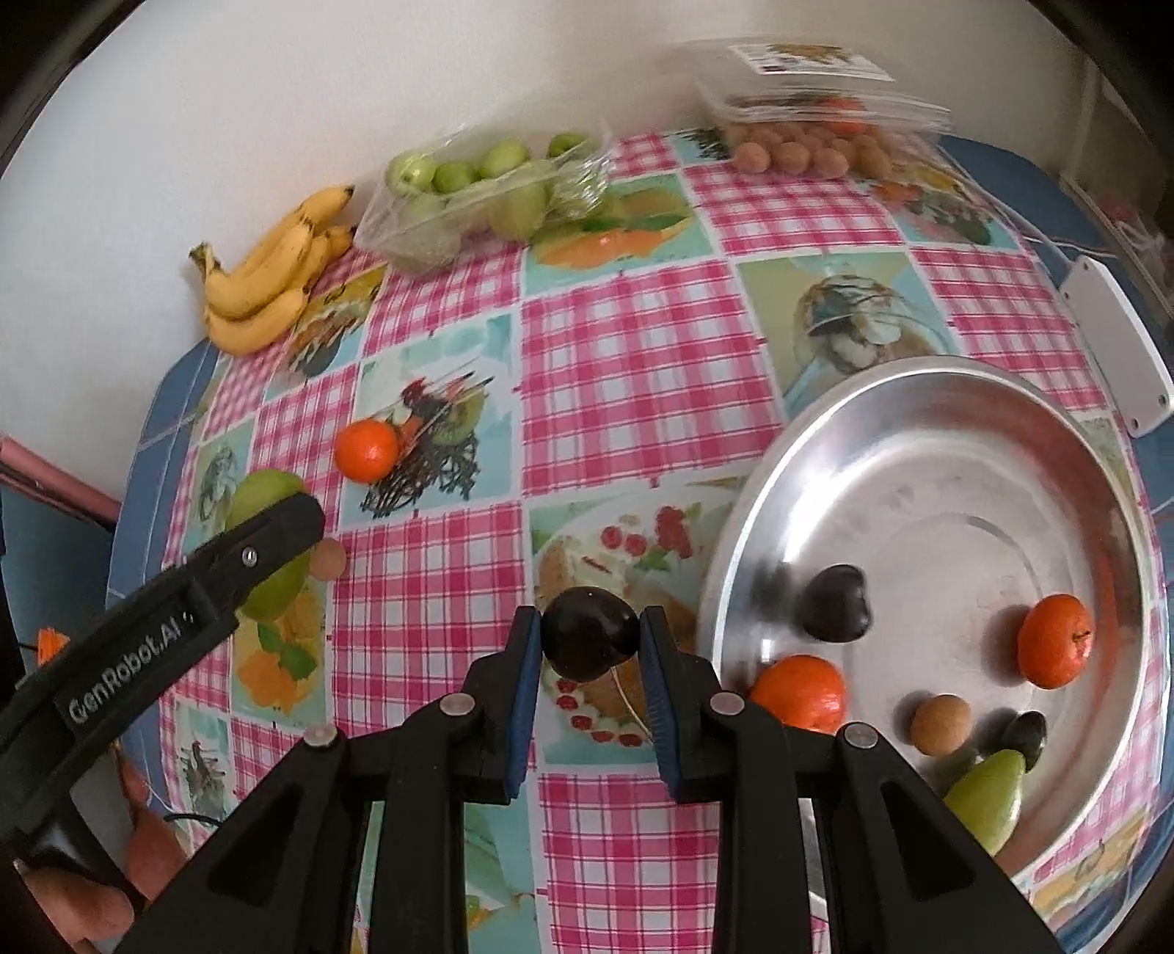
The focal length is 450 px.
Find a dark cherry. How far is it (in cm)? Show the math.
Location: (588, 627)
Edges: (563, 591), (611, 667)
Apparent span = √((611 - 563)² + (667 - 591)²) = 90 px
True span ≈ 2.4 cm
Depth = focal length · true span / apparent span = 450 · 2.4 / 90 = 12.0 cm
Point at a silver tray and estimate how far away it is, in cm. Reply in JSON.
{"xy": [939, 475], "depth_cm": 15.4}
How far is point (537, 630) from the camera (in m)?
0.11
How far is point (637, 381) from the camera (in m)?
0.21
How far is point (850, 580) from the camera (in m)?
0.14
